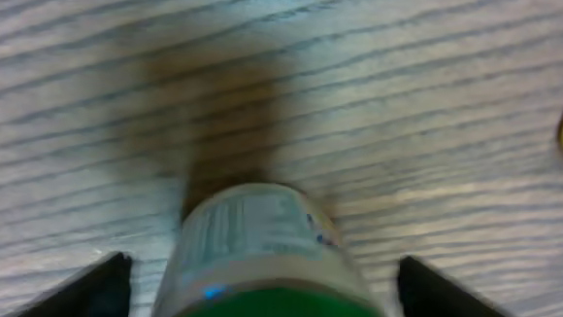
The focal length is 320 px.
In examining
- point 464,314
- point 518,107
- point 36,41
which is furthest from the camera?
point 518,107

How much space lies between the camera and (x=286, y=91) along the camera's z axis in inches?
4.58

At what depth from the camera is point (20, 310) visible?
0.425 ft

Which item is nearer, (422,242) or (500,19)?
(500,19)

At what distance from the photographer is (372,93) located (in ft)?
0.397

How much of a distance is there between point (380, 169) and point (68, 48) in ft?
0.405

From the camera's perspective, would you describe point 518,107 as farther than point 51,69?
Yes

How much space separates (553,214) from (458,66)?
0.301ft

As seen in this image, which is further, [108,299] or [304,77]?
[304,77]

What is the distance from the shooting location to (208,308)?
0.066 m

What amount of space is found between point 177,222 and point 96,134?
0.045 metres

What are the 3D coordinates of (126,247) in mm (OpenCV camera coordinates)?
(-63, 36, 127)

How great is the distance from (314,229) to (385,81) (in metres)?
0.064

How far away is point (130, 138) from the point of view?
0.114m

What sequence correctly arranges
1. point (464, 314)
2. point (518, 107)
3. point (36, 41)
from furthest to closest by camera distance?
point (518, 107)
point (36, 41)
point (464, 314)

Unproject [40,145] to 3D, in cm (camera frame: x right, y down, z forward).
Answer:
(-8.7, -0.5, 11.0)

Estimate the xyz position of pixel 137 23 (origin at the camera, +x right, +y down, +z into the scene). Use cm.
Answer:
(-4.8, -4.5, 10.2)

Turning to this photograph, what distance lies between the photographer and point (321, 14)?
0.359ft

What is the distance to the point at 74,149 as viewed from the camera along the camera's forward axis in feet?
0.367

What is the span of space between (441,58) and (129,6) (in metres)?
0.113

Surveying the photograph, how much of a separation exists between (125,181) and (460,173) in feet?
0.454

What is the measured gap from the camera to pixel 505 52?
12.3 cm

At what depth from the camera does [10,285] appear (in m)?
0.125
